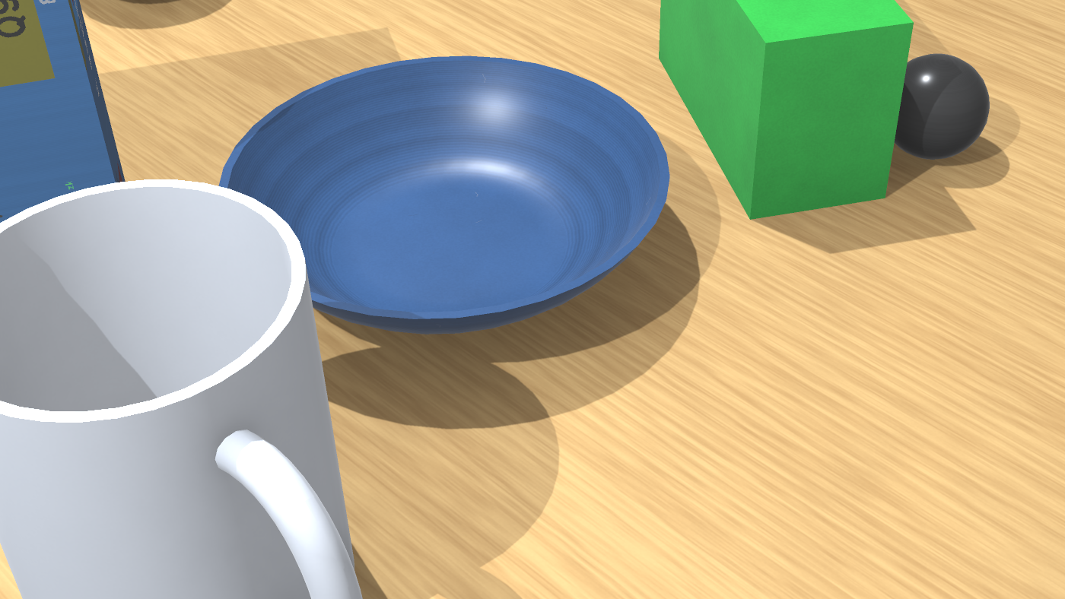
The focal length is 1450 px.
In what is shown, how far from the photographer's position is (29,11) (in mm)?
392

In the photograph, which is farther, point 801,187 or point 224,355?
point 801,187

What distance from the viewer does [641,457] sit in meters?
0.41

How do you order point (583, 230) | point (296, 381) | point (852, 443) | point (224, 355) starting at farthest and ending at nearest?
1. point (583, 230)
2. point (852, 443)
3. point (224, 355)
4. point (296, 381)

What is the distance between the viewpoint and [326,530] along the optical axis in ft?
0.94

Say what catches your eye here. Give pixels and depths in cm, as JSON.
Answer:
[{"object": "block", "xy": [792, 94], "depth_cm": 46.5}]

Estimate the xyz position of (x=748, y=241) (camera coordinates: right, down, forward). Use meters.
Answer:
(0.073, -0.020, 0.485)

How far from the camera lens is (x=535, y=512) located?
0.40 meters

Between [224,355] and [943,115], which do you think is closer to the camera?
[224,355]

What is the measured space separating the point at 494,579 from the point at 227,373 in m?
0.12

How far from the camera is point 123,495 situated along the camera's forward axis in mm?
295

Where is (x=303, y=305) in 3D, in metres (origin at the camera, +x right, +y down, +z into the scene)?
(-0.049, 0.001, 0.311)

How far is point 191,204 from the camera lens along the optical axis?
343 mm

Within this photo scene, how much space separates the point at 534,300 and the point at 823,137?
5.03 inches

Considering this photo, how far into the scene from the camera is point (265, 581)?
0.33 m

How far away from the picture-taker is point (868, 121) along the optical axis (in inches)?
18.83

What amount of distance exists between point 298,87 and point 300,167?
8.3 centimetres

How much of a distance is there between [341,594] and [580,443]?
0.447ft
